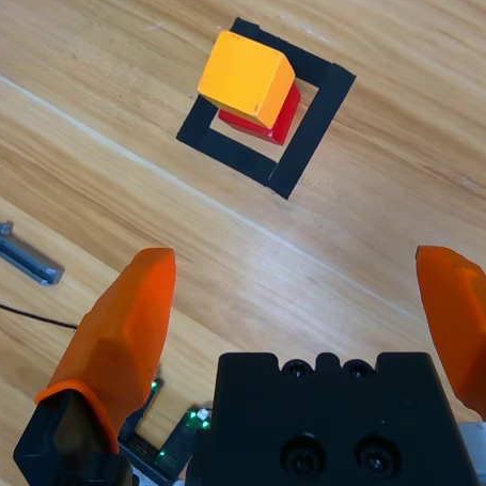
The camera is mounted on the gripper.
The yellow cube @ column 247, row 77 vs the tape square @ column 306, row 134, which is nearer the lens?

The yellow cube

